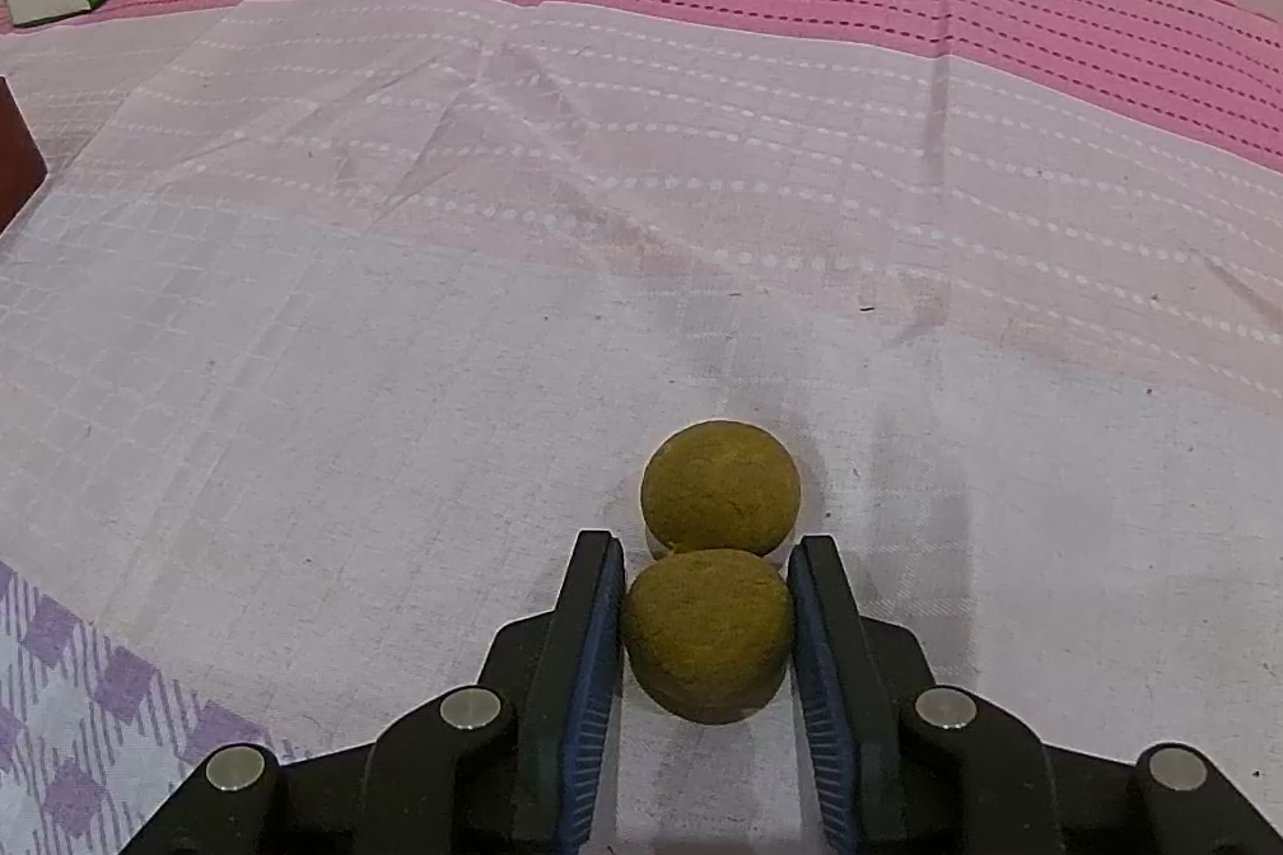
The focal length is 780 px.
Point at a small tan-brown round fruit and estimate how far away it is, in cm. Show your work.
Position in the image: (717, 484)
Edge pixels: (642, 484), (799, 489)
Span in pixels = sqrt((799 - 642)^2 + (489 - 484)^2) = 157 px
Real span ≈ 2.5 cm
Distance = focal length * real span / span in pixels = 780 * 2.5 / 157 = 12.4 cm
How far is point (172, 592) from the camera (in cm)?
12.0
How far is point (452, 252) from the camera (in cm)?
17.7
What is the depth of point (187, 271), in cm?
17.4
